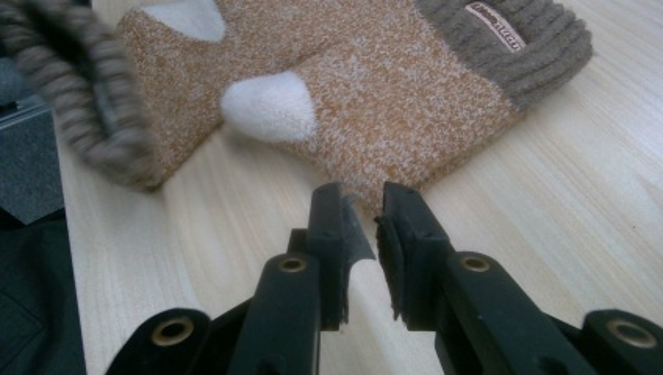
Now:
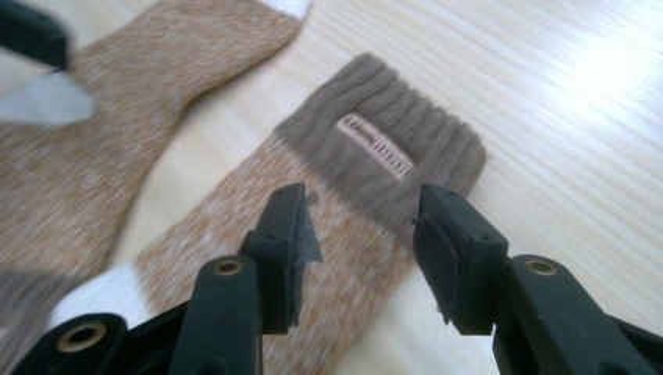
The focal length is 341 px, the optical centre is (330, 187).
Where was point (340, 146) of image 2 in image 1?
[467, 20]
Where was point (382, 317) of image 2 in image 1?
[474, 164]
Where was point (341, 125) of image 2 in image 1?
[469, 8]
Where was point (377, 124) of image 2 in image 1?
[500, 10]
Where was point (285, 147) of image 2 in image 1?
[420, 15]
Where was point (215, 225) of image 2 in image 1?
[359, 53]
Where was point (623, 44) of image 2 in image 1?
out of view
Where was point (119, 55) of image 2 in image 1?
out of view
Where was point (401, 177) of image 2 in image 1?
[514, 50]
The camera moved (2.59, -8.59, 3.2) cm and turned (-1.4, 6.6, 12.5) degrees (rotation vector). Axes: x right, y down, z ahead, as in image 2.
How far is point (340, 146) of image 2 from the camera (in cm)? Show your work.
Same point in image 1: (467, 20)
Lens distortion: small
Without the rotation = (467, 20) rotated by (1.4, -6.6, -12.5) degrees = (386, -6)
Shift in y = -6 - 146 = -152 px
Pixels from centre = -6 - 187 = -193 px
Depth = (focal length · move down - pixels from centre · move ahead) / shift = (341 · (-8.59) - (-193) · 3.2) / (-152) = (-2929.19 - (-617.6)) / (-152) = -2311.59 / (-152) = 15.2 cm
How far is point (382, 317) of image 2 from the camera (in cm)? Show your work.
Same point in image 1: (474, 164)
Lens distortion: small
Without the rotation = (474, 164) rotated by (1.4, -6.6, -12.5) degrees = (421, 131)
Shift in y = 131 - 317 = -186 px
Pixels from centre = 131 - 187 = -56 px
Depth = (focal length · move down - pixels from centre · move ahead) / shift = (341 · (-8.59) - (-56) · 3.2) / (-186) = (-2929.19 - (-179.2)) / (-186) = -2749.99 / (-186) = 14.8 cm
